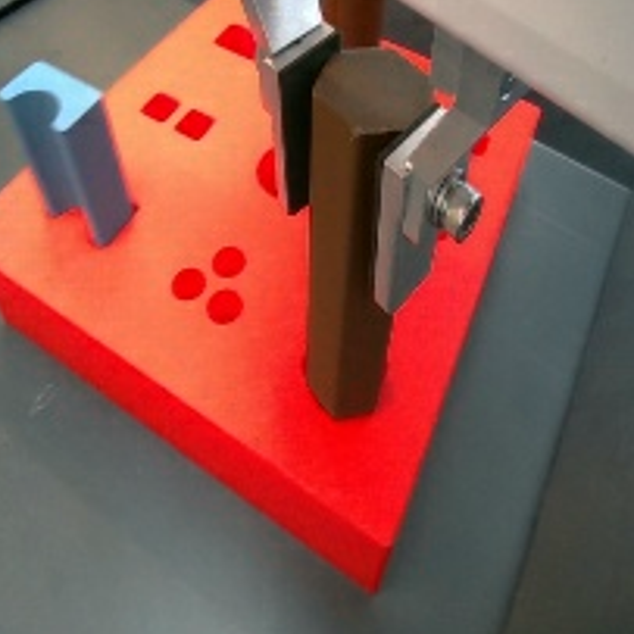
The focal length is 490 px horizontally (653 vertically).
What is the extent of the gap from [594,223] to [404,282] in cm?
24.5

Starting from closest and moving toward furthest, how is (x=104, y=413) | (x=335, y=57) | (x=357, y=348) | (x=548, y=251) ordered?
1. (x=335, y=57)
2. (x=357, y=348)
3. (x=104, y=413)
4. (x=548, y=251)

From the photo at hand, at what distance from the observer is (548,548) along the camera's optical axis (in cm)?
20.6

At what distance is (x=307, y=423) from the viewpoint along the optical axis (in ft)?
0.631

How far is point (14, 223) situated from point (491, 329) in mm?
254

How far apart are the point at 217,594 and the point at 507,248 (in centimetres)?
22.8

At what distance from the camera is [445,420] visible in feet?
0.821

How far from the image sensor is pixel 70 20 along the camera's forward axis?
41.9 centimetres

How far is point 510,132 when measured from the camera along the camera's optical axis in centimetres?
28.0

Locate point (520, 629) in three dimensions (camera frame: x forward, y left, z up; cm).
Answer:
(19.2, -8.2, -9.5)

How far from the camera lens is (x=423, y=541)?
0.221m

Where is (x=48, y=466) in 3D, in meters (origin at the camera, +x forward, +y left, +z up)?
(0.235, 0.129, -0.054)

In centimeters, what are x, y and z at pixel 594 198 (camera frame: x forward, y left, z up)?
(33.1, -19.3, 6.2)

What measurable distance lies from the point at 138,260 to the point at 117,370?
3.9 cm

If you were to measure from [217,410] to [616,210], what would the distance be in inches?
11.41

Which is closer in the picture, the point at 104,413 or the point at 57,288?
the point at 57,288

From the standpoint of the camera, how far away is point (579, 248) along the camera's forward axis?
309 millimetres

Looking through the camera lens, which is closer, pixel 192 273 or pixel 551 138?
pixel 192 273

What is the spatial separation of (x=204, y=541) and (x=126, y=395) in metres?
0.064

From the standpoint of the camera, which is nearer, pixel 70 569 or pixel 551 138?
pixel 70 569

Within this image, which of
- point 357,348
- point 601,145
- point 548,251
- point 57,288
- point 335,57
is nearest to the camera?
point 335,57

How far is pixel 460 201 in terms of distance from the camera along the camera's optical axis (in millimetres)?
110

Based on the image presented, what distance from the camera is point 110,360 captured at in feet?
0.707
